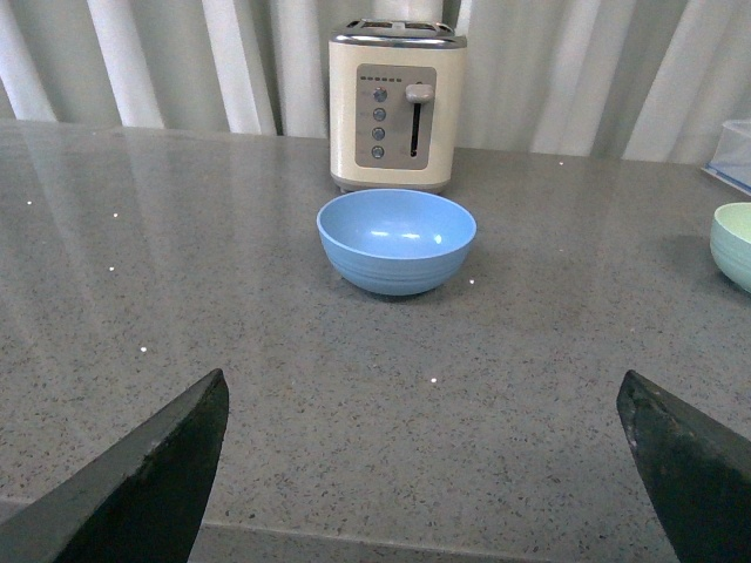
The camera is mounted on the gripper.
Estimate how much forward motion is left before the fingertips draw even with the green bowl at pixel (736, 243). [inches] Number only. 11.4
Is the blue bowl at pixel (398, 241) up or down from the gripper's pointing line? down
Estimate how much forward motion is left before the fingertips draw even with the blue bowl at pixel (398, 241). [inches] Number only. 13.8
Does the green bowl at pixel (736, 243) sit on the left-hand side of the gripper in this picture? no
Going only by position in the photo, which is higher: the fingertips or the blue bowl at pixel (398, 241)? the blue bowl at pixel (398, 241)
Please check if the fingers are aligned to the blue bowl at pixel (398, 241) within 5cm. no
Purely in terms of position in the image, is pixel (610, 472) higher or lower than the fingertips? lower
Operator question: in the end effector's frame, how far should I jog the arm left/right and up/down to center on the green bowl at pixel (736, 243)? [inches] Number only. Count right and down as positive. 12.0, 3.8
